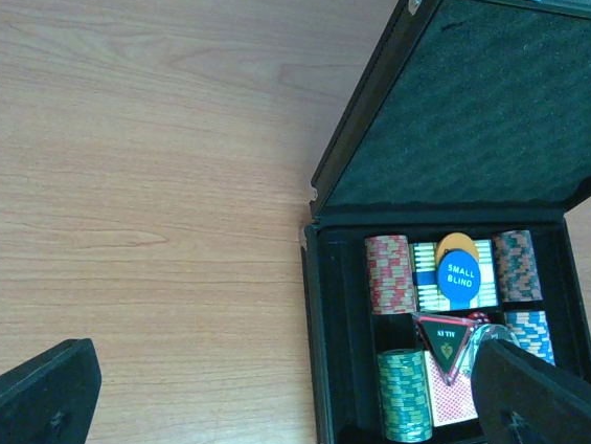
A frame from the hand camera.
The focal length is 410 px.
Input: is the camera less than 20 inches away from the surface at (24, 28)
Output: Yes.
Input: Which one's further back, the surface at (487, 323) or the surface at (415, 163)? Reply in plain English.
Output: Checking the surface at (487, 323) against the surface at (415, 163), the farther from the camera turns out to be the surface at (487, 323).
Input: Estimate the camera's range to the surface at (285, 421). Reply in plain English.
Output: Along the camera's viewing axis, the surface at (285, 421) is 13.6 inches out.
Input: How far is the surface at (505, 208) from the surface at (253, 241)? Reply in plain English.
Output: The segment joining the surface at (505, 208) and the surface at (253, 241) has a length of 10.0 inches.
Input: Give me the range from the camera to the surface at (250, 87). Reply in plain English.
Output: In this image, the depth of the surface at (250, 87) is roughly 15.7 inches.
Input: Tell me how far into the scene the surface at (505, 208) sits, measured from the camera. Reply in plain English.
Output: In camera coordinates, the surface at (505, 208) has a depth of 16.2 inches.
